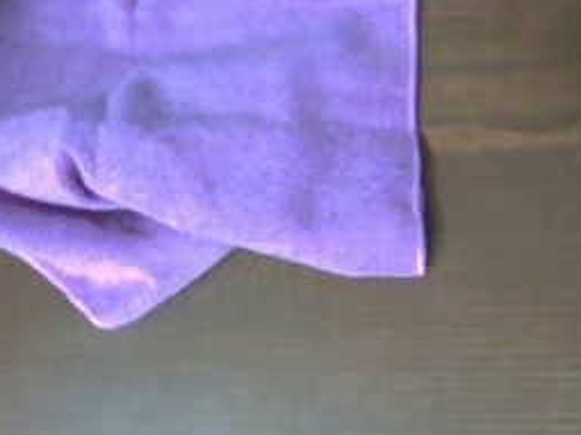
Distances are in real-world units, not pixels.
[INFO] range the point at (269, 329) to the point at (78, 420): 4.0 in
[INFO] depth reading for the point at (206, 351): 14.7 in
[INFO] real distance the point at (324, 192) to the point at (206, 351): 3.9 in
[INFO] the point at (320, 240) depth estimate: 13.9 in
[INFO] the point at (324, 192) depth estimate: 14.1 in
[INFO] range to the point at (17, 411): 15.2 in
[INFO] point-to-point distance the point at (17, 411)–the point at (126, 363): 2.2 in
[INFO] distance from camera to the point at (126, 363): 15.0 in
